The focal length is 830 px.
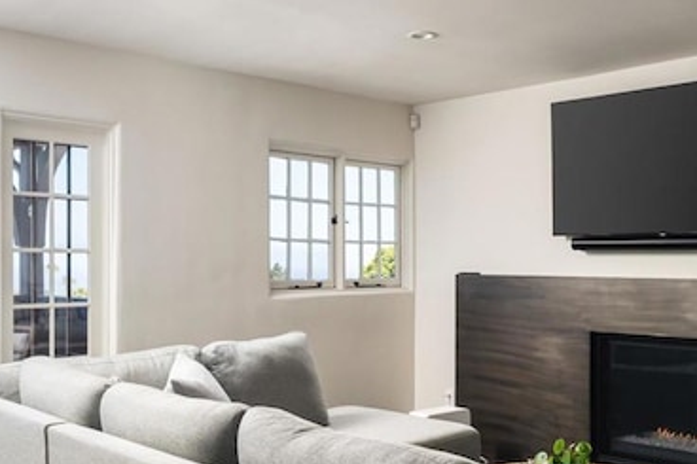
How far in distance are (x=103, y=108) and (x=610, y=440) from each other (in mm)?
3578

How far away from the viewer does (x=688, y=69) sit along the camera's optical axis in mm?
4686

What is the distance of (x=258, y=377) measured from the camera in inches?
153

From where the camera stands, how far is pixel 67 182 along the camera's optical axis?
15.4 feet

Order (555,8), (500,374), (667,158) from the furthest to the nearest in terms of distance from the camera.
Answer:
(500,374)
(667,158)
(555,8)

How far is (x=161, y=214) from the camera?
16.0ft

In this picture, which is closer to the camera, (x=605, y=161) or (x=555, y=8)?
(x=555, y=8)

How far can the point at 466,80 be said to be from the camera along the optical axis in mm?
5348

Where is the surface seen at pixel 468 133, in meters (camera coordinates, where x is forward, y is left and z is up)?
(5.88, -0.85, 0.70)

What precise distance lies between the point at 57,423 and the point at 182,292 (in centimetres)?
225

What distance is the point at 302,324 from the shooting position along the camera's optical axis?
5.51 meters

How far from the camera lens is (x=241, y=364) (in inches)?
153

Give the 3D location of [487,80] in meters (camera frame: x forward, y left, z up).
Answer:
(5.34, -0.90, 0.97)

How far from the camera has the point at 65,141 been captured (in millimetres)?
4657

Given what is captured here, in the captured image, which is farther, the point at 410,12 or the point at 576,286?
the point at 576,286

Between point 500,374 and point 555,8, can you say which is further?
point 500,374

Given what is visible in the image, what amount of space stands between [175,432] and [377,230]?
4036 mm

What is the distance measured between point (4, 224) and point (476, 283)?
2988 millimetres

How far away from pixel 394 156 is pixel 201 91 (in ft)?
5.47

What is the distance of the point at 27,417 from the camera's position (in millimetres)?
2813

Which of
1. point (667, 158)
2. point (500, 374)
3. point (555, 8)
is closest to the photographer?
point (555, 8)

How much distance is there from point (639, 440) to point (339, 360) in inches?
80.2

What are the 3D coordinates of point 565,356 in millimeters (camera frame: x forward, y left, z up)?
(5119, -1363, -785)
